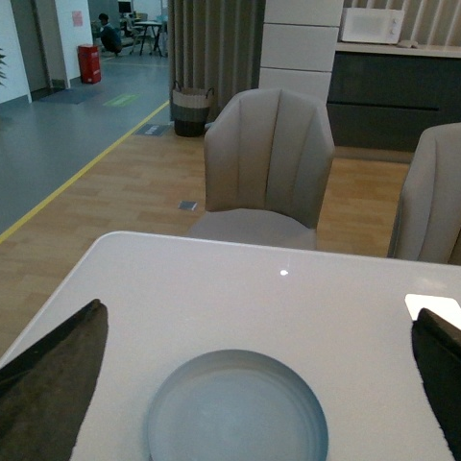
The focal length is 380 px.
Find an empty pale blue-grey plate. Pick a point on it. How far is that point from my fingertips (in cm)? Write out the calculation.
Where the fingertips would meet: pixel (257, 316), depth ~ 10.2 cm
Empty pale blue-grey plate: pixel (235, 407), depth ~ 45.9 cm
Forward = object depth - fingertip depth = 45.9 - 10.2 = 35.7 cm
Right of the fingertips ~ 0.6 cm
Down from the fingertips ~ 18.5 cm
Straight-line distance = sqrt(forward**2 + right**2 + down**2) = sqrt(35.7**2 + 0.6**2 + 18.5**2) = 40.2 cm
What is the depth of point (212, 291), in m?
0.669
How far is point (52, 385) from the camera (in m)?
0.073
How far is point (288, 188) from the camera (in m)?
1.219
